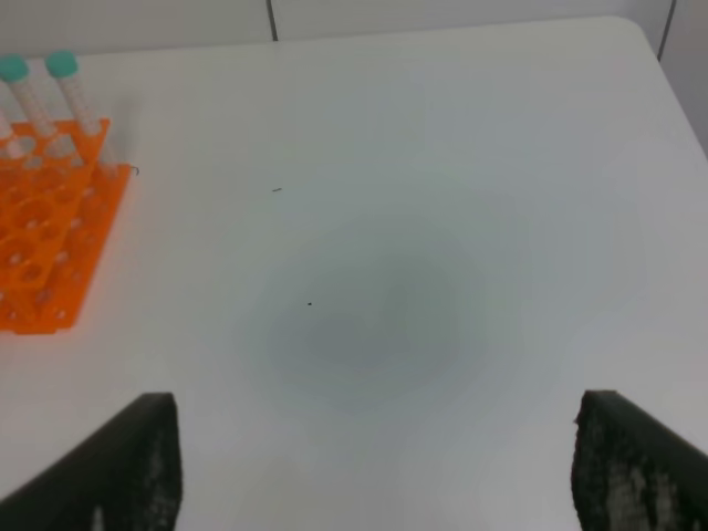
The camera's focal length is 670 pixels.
[INFO] the rack at (43, 249) left or right of hand: left
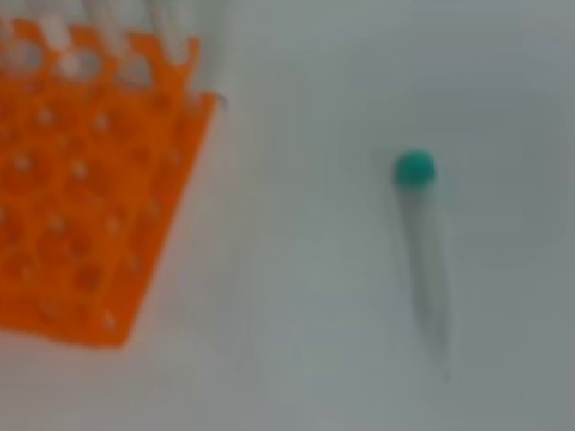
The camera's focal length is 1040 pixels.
[INFO] the tube at (423, 241) left or right of hand: right
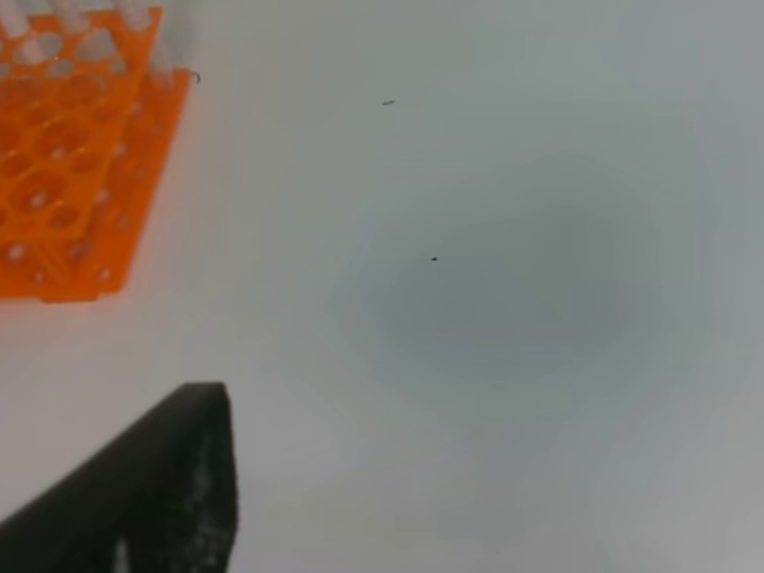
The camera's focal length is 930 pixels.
[INFO] the rack at (63, 179) left or right of hand: left
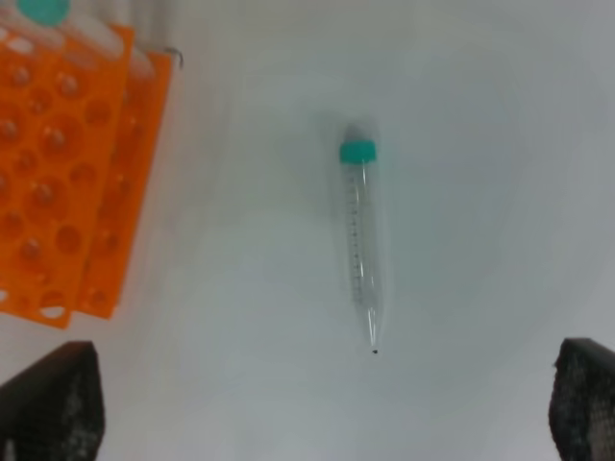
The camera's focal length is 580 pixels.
[INFO] the rack at (58, 173) left or right of hand: left
